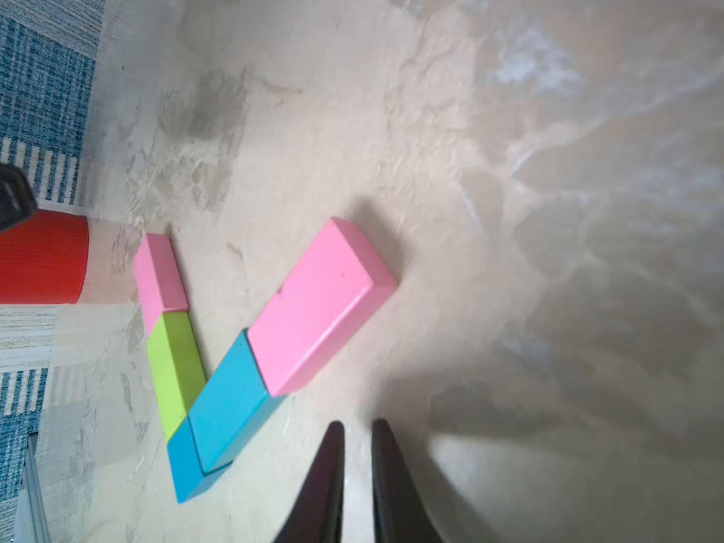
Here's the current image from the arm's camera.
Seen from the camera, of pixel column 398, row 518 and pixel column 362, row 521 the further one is pixel column 362, row 521.
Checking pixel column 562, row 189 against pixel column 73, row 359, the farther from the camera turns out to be pixel column 73, row 359.
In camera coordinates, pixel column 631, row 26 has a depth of 69 mm.
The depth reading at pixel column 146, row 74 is 273 mm.
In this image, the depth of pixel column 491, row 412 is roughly 82 mm.
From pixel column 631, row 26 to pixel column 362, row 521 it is 148 mm.
